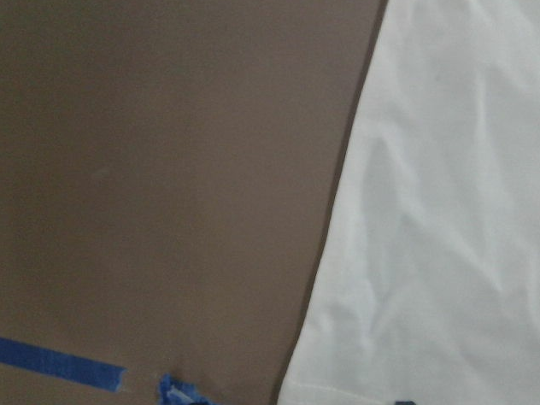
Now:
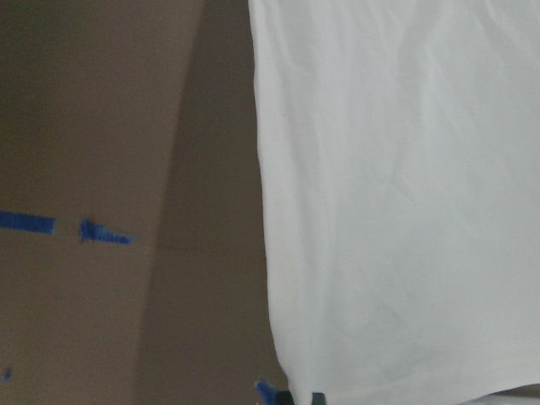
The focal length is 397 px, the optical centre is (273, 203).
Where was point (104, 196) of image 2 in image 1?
[199, 340]
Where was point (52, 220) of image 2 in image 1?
[119, 369]
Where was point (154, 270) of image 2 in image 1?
out of view
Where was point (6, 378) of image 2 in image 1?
out of view
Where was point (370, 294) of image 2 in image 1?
out of view
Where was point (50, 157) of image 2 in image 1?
[125, 273]
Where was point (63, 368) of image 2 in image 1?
out of view
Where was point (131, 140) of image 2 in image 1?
[246, 253]
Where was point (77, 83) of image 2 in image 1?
[173, 161]
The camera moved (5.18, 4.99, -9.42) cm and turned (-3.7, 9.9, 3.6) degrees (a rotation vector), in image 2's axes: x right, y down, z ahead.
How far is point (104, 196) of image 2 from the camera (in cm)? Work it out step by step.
Same point in image 1: (199, 340)
Lens distortion: small
With the camera's turn undone = (199, 340) rotated by (3.7, -9.9, -3.6) degrees = (136, 324)
Shift in y = 324 - 196 = 128 px
Pixels from centre = 324 - 203 = 121 px
Depth = (focal length * move down - pixels from centre * move ahead) / shift = (397 * 4.99 - 121 * (-9.42)) / 128 = (1981.03 - (-1139.82)) / 128 = 3120.85 / 128 = 24.4 cm
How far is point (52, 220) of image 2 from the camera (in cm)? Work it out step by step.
Same point in image 1: (119, 369)
Lens distortion: small
With the camera's turn undone = (119, 369) rotated by (3.7, -9.9, -3.6) degrees = (50, 364)
Shift in y = 364 - 220 = 144 px
Pixels from centre = 364 - 203 = 161 px
Depth = (focal length * move down - pixels from centre * move ahead) / shift = (397 * 4.99 - 161 * (-9.42)) / 144 = (1981.03 - (-1516.62)) / 144 = 3497.65 / 144 = 24.3 cm
